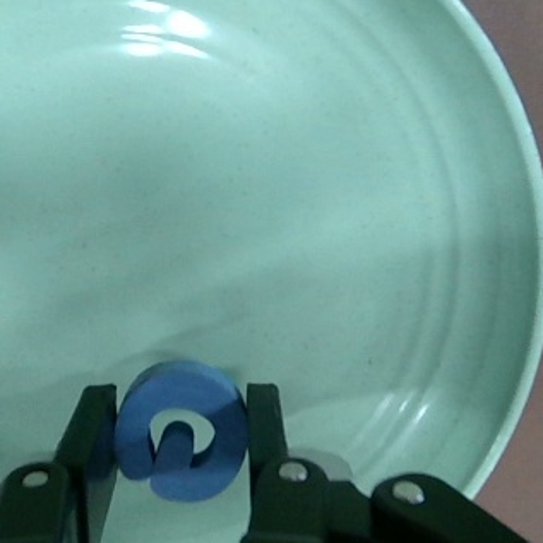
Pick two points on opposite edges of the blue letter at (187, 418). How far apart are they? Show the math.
Physical size ≈ 3.0 cm
Endpoints: (160, 498), (205, 365)
Size in the image = √((205 − 160)² + (498 − 365)²) = 140 px
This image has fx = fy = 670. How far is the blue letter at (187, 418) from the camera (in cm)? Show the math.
Depth = focal length × physical size / size in the image = 670 × 3.0 / 140 = 14.4 cm
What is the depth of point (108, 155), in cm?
16.2
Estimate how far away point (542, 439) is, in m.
0.185
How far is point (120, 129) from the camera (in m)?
0.161
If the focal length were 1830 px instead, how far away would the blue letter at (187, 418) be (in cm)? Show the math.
Depth = focal length × physical size / size in the image = 1830 × 3.0 / 140 = 39.2 cm
